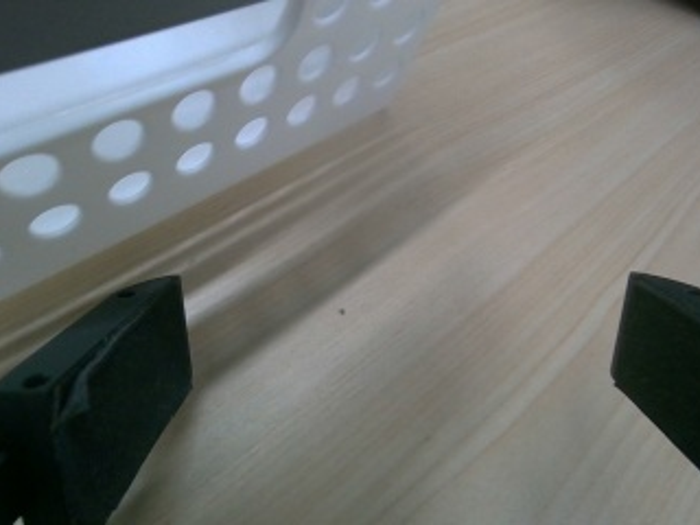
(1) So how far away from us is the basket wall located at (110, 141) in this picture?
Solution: Approximately 8.4 cm.
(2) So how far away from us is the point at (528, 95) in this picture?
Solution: Approximately 18.3 cm.
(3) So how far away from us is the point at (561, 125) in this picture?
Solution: Approximately 18.0 cm.
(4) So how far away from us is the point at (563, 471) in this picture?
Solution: Approximately 11.9 cm.
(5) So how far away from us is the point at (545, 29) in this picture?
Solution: Approximately 20.7 cm.
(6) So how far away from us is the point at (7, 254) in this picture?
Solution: Approximately 9.0 cm.
